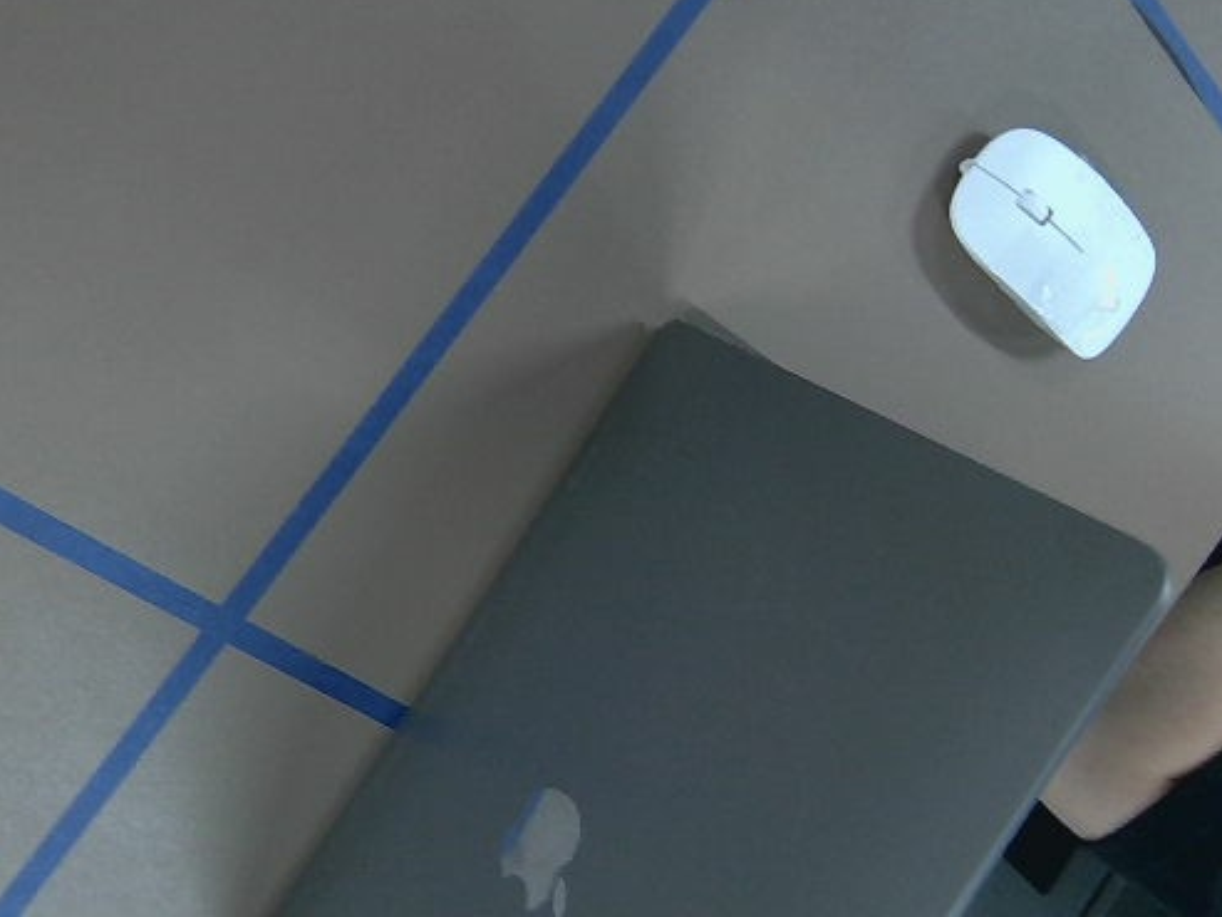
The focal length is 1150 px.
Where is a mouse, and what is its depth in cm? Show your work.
Pixel: (1039, 221)
Endpoints: (1002, 288), (1107, 182)
Apparent size = √((1107 − 1002)² + (288 − 182)²) = 149 px
Real size ≈ 5.8 cm
Depth = focal length × real size / apparent size = 1150 × 5.8 / 149 = 44.8 cm
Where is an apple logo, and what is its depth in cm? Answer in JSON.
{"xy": [544, 841], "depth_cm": 33.3}
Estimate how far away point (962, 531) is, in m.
0.28
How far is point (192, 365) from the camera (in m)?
0.36
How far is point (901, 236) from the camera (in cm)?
45.0
